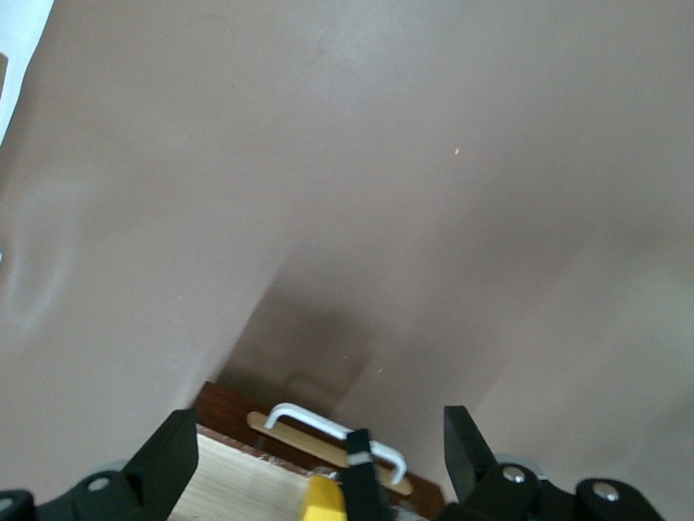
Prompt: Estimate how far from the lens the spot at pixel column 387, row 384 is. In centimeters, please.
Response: Around 60.6 cm.

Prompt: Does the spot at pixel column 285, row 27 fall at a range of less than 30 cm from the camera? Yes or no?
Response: No.

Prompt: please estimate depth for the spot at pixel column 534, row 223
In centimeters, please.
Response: About 54.7 cm.

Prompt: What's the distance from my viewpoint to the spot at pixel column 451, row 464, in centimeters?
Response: Around 14.2 cm.

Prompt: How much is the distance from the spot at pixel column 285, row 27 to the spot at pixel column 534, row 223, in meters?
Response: Looks like 0.389 m.

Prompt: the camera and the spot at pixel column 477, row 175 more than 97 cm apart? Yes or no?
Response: No.

